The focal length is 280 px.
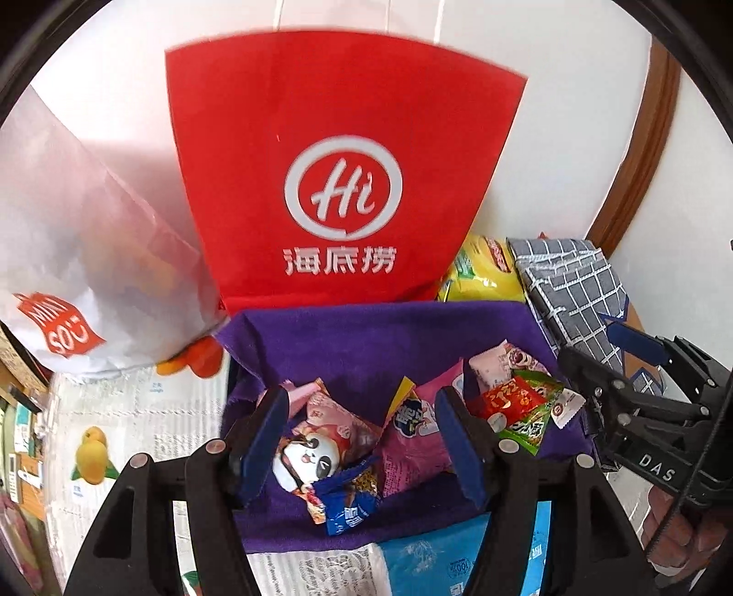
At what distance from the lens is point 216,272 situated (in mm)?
217

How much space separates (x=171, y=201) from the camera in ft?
0.81

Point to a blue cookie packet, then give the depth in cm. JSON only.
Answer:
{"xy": [351, 500], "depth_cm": 15.2}

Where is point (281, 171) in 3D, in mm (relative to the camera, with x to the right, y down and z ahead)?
(-53, -96, 162)

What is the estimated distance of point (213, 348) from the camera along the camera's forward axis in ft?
0.87

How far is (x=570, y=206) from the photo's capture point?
1.287ft

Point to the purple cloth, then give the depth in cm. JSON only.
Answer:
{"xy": [367, 339], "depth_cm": 28.5}

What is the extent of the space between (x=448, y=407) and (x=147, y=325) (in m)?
0.24

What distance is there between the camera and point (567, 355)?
0.13m

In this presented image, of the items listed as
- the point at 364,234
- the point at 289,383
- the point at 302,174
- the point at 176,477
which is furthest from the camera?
the point at 289,383

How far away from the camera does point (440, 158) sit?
0.556 ft

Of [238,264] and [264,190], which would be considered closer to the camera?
[264,190]

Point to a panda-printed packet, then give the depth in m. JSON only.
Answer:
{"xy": [307, 454], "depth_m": 0.166}

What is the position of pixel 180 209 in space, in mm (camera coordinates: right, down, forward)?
(-209, -126, 258)

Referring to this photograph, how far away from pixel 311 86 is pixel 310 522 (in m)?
0.29

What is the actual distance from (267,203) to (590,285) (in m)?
0.47

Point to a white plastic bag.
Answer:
(83, 257)

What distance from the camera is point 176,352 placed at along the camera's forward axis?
25.0 centimetres

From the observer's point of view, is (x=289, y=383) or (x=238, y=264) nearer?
(x=238, y=264)

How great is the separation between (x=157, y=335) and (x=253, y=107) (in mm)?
208

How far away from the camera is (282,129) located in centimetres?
13.8

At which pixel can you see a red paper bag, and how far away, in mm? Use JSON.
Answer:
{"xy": [344, 184], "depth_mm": 179}

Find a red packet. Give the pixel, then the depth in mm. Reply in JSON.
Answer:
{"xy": [506, 398], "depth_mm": 216}
